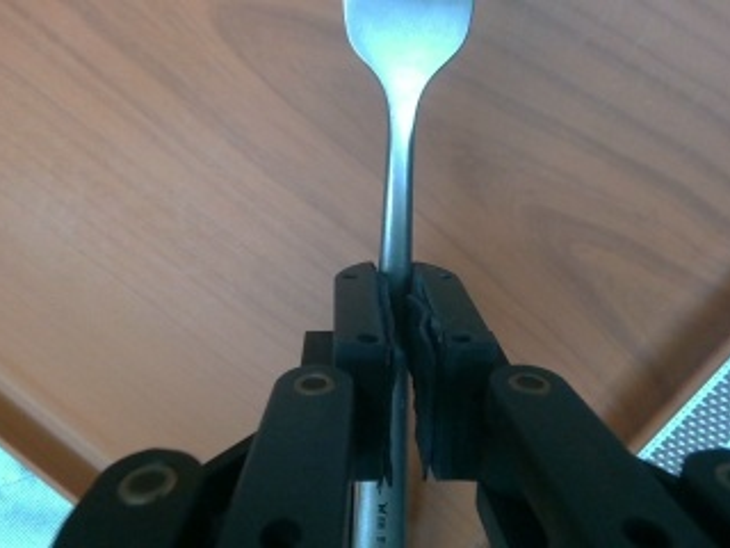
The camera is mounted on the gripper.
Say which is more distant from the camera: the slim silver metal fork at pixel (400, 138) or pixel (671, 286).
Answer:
pixel (671, 286)
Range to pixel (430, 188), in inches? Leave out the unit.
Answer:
5.1
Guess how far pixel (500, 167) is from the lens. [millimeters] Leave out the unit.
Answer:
125
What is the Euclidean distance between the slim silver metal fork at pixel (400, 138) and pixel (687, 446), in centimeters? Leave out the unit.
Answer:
11.0
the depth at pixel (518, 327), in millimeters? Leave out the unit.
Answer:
131
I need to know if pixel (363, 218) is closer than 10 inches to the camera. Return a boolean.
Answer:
true
